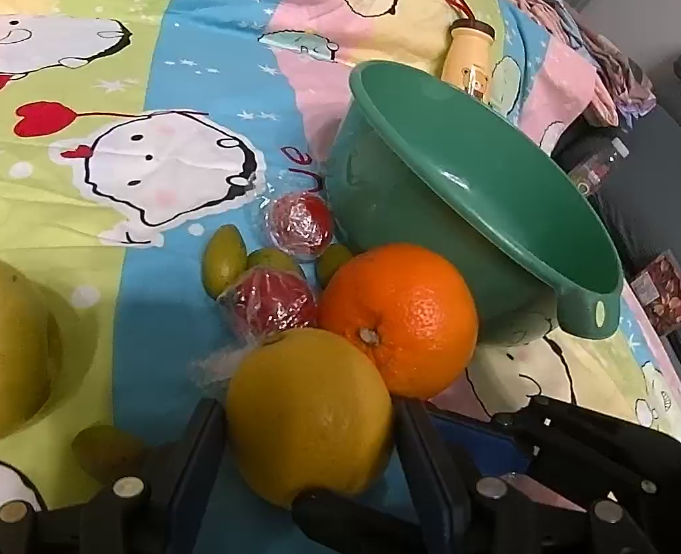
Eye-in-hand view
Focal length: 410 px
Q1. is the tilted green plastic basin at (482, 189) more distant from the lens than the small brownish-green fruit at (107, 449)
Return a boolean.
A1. true

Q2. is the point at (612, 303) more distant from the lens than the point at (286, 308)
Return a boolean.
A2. true

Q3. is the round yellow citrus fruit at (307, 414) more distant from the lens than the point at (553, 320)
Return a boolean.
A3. false

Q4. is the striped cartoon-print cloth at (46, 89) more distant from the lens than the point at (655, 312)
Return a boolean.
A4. false

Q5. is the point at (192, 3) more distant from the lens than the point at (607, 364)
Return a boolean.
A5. true

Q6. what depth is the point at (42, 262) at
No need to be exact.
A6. 5 inches

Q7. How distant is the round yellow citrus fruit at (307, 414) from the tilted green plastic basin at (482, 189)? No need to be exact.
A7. 11 inches

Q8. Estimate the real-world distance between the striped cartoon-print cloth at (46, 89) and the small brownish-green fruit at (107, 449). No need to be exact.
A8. 9 inches

